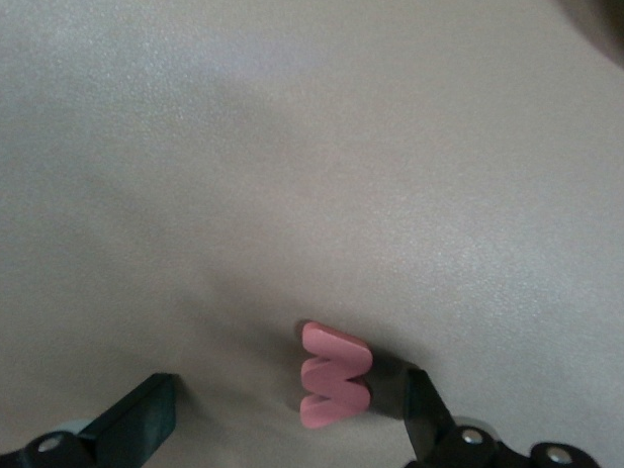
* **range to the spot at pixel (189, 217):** 13.2 cm.
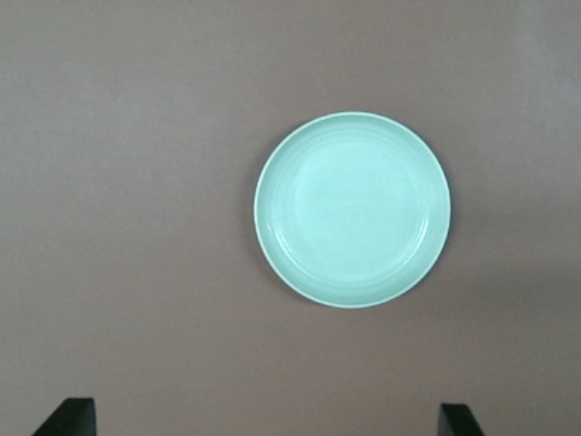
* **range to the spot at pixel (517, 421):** 63.3 cm.
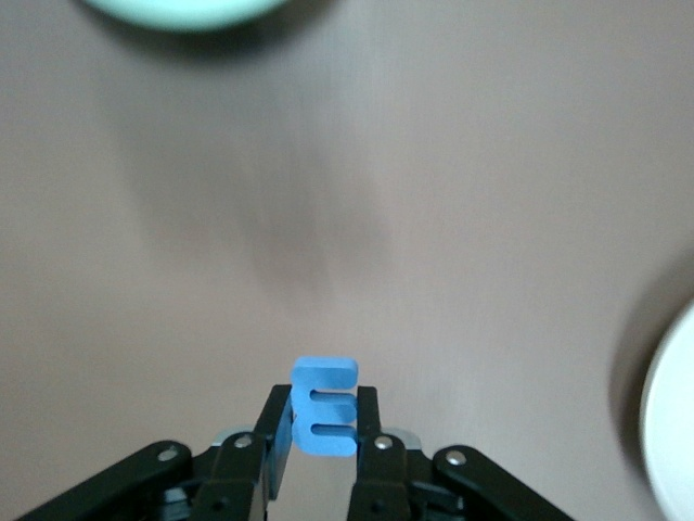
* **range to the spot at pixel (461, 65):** 24.1 cm.
